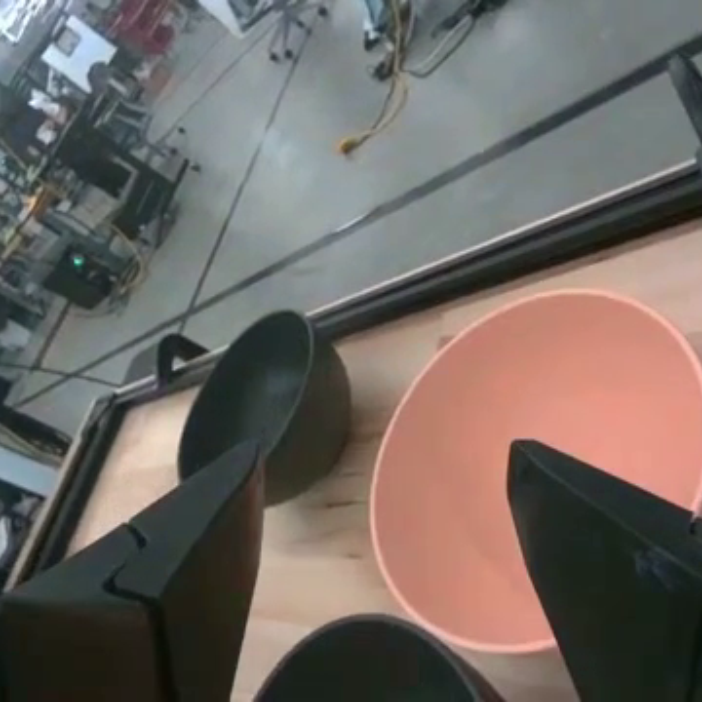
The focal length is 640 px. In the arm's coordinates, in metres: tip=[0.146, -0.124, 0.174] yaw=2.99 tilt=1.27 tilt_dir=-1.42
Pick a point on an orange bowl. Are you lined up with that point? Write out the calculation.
Orange bowl: pixel (539, 371)
Going straight down, the gripper lands: right of the image
Offset right in the image: about -0.025 m
Offset up in the image: about 0.146 m
Image right, in the arm's axes = (cos(yaw), sin(yaw)) = (cos(2.99), sin(2.99)) = (-0.989, 0.151)
Image up, in the arm's axes = (-sin(yaw), cos(yaw)) = (-0.151, -0.989)
Move = offset right * image right + offset up * image up = -0.025 * (-0.989, 0.151) + 0.146 * (-0.151, -0.989) = (0.003, -0.148) m
Goal = tip + move = (0.146, -0.124) + (0.003, -0.148) = (0.149, -0.272) m
Distance to move = sqrt(0.003^2 + (-0.148)^2) = 0.148 m
Lined up (within 0.02 m)? 0.148 >= 0.02, so no
